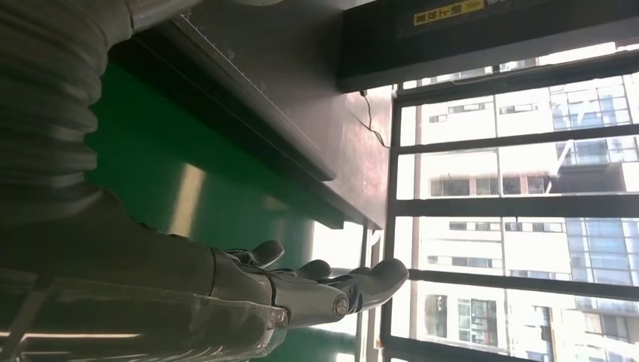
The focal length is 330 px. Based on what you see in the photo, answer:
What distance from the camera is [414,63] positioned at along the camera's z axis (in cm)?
43.1

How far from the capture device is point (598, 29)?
34.6cm

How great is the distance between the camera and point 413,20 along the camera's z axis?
450 millimetres

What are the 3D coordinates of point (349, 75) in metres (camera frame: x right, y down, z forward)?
(0.045, -0.161, 0.474)

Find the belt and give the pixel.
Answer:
(144, 174)

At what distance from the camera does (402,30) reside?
0.45m

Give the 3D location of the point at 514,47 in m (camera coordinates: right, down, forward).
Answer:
(0.233, -0.163, 0.382)

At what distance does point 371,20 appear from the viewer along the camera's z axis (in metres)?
0.48

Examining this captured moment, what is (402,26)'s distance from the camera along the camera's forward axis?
1.493ft

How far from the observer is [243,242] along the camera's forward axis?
1.358 feet

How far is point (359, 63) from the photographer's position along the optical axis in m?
0.47
